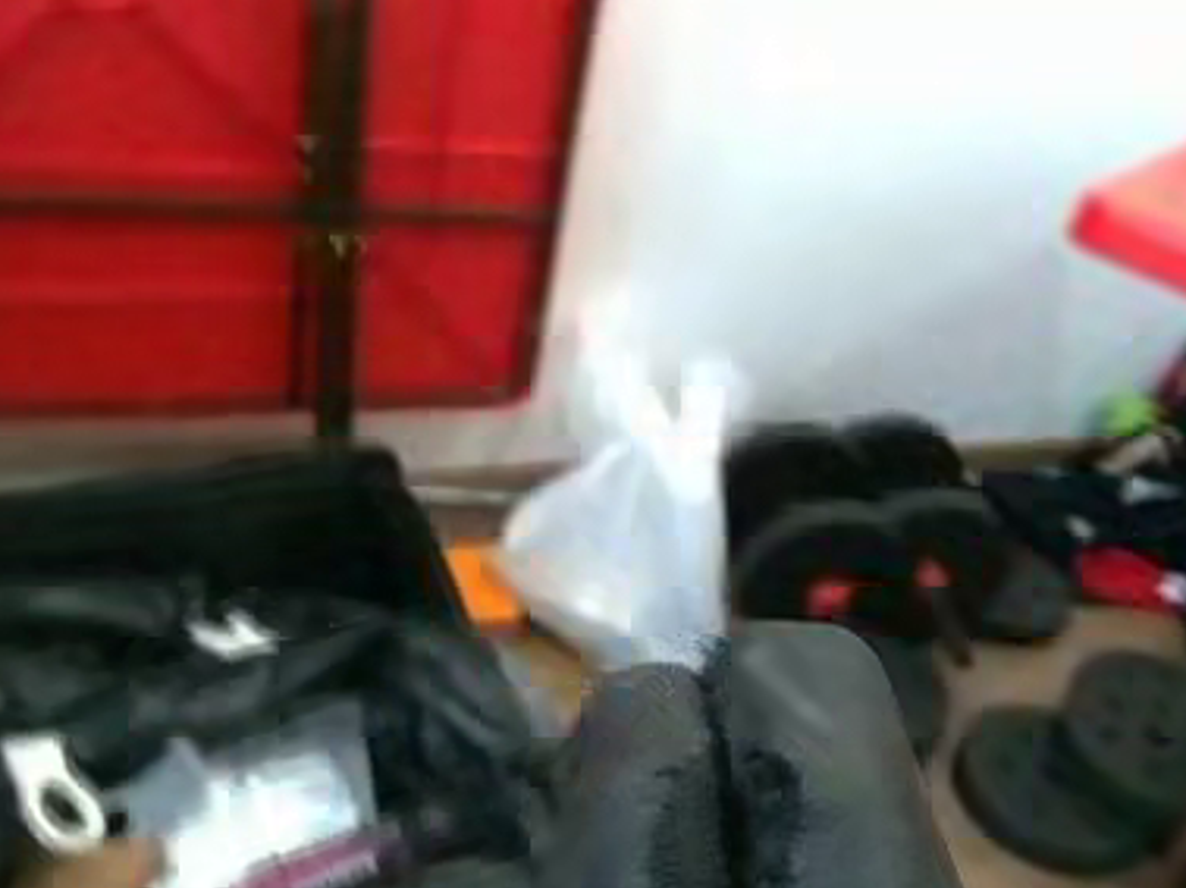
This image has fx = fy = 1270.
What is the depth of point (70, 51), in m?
1.03
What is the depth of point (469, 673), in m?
0.96
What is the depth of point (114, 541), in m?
0.98
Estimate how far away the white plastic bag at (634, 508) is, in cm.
133.4
